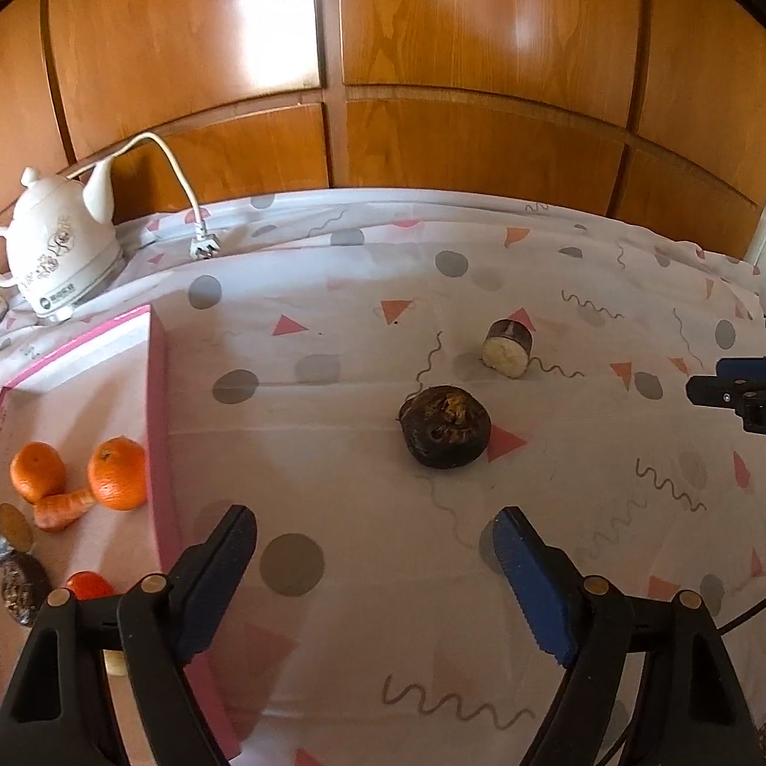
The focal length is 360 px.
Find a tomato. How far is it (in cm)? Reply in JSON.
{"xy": [86, 586], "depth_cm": 11.7}
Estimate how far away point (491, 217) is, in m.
0.359
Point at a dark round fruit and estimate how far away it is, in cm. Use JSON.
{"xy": [446, 426], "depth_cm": 18.0}
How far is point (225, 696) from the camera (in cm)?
11.3
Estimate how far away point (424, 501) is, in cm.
17.7
